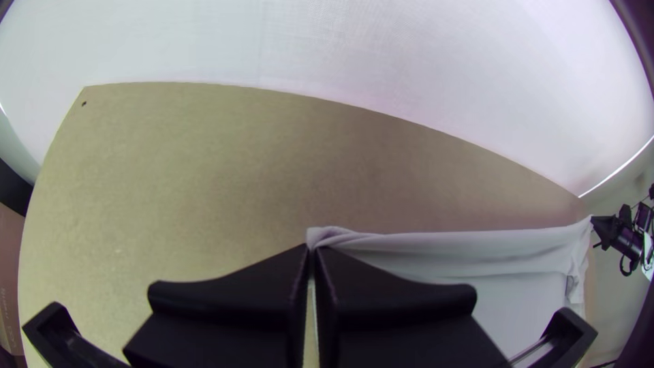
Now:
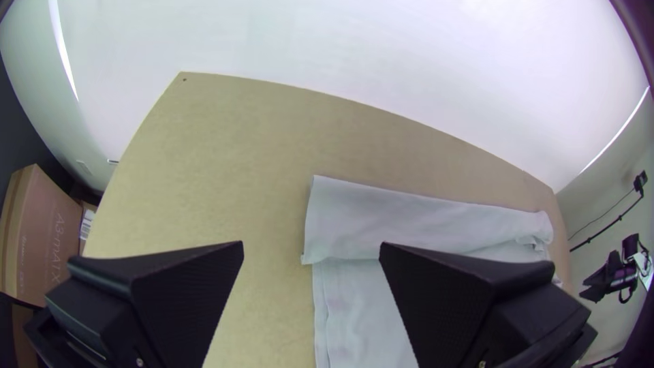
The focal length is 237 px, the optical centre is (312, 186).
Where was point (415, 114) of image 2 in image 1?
[483, 133]
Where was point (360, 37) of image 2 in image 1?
out of view
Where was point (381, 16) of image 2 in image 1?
out of view
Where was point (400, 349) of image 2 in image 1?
out of view
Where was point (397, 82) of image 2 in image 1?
[474, 84]
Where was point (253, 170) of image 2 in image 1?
hidden
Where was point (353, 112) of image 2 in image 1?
[398, 142]
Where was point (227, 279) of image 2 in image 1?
on the gripper
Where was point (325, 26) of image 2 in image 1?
out of view
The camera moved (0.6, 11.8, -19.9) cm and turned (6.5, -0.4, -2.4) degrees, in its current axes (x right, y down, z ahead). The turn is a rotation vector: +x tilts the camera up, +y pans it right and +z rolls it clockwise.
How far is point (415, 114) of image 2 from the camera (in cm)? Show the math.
Match in image 1: (483, 133)
Lens distortion: too large to triangulate
Estimated depth ≈ 43.2 cm
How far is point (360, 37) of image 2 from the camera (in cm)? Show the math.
Match in image 1: out of view, so can't triangulate
Estimated depth ≈ 31.6 cm
